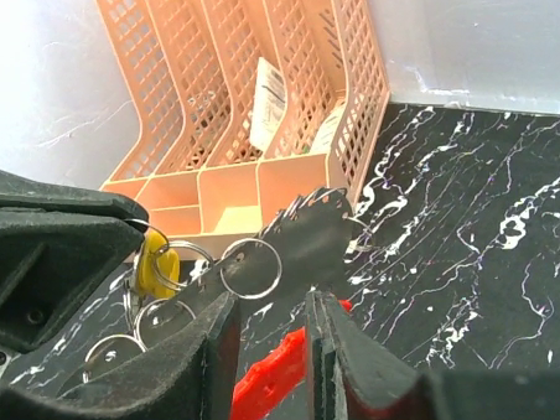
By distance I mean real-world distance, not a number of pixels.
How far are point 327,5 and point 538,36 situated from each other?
26.4cm

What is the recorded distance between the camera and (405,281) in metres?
0.451

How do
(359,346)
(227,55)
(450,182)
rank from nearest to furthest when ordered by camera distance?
(359,346)
(450,182)
(227,55)

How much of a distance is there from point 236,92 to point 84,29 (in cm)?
25.6

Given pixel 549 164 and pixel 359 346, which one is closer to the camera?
pixel 359 346

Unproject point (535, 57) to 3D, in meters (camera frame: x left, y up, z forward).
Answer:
(-0.288, 0.171, 0.546)

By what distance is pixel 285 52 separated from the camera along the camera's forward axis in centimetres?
61.7

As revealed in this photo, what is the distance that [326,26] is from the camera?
0.677 m

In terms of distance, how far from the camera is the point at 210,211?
0.579 metres

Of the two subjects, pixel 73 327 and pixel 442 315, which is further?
pixel 73 327

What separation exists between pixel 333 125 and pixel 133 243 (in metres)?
0.510

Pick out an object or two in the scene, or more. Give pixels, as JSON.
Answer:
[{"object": "keyring", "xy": [157, 268]}]

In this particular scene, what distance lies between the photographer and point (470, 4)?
56.3cm

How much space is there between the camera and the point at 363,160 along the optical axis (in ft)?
1.958

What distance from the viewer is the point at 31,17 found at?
678 millimetres

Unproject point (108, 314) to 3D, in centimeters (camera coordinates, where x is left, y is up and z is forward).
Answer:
(20.9, -12.7, 59.3)

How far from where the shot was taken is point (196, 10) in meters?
0.706
